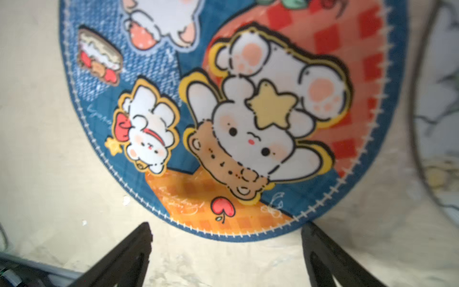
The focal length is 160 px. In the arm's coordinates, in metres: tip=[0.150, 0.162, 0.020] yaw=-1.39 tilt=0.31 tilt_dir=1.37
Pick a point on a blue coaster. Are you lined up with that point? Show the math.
Blue coaster: at (223, 111)
Spot straight below the gripper: (233, 217)
Error right in the image: about -0.005 m
Error up in the image: about 0.066 m
Image right, in the arm's axes = (cos(yaw), sin(yaw)) = (cos(-1.39), sin(-1.39)) = (0.180, -0.984)
Image up, in the arm's axes = (-sin(yaw), cos(yaw)) = (0.984, 0.180)
Move = error right * image right + error up * image up = -0.005 * (0.180, -0.984) + 0.066 * (0.984, 0.180) = (0.064, 0.017) m
New position = tip + move = (0.150, 0.162) + (0.064, 0.017) = (0.214, 0.179) m
Length of the move = sqrt(0.064^2 + 0.017^2) = 0.066 m
Lined up (within 0.02 m)? 0.066 >= 0.02, so no
